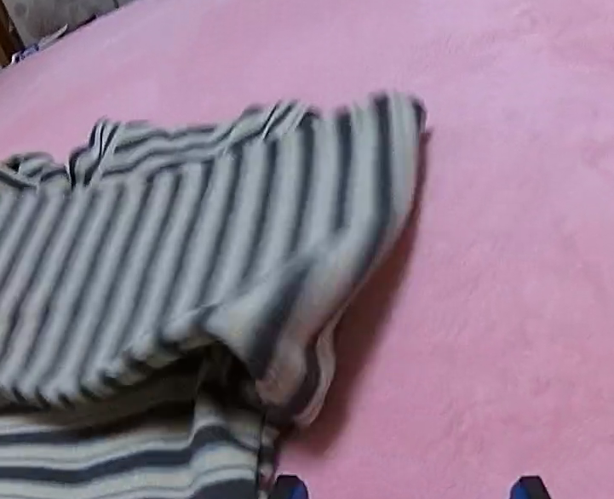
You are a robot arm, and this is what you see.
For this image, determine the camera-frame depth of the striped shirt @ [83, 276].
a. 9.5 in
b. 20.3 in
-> a
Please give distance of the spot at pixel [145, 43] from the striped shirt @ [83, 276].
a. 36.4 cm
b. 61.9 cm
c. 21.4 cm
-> b
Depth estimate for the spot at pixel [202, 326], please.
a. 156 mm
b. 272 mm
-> a
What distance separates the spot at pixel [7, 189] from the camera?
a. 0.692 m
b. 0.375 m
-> b
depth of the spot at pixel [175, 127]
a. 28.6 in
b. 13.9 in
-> b
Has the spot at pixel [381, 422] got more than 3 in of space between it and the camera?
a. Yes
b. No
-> a
